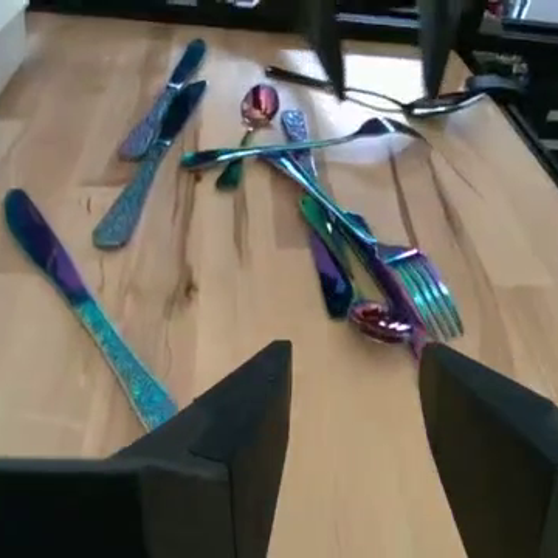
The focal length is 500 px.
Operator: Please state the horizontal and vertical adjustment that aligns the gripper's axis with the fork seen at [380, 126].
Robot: Move 2.0 inches to the right and 1.4 inches up.
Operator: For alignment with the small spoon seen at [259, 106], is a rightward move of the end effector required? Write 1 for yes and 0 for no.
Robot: 0
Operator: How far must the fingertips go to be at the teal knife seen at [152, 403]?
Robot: Estimated at 5.4 inches.
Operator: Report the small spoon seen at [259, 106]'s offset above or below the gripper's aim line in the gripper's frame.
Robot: Move 2.1 inches up.
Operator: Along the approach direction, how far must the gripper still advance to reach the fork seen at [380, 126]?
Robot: 13.3 inches or so.
